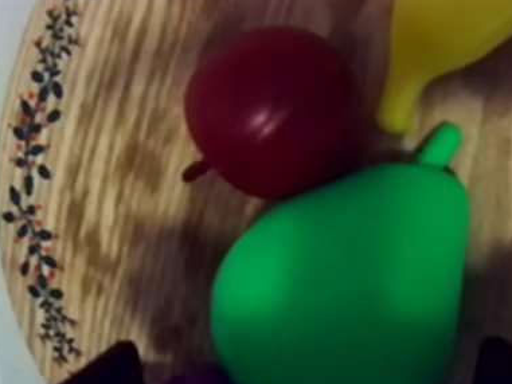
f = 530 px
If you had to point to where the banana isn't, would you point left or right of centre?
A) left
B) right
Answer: A
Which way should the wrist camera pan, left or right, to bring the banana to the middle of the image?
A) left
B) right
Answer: B
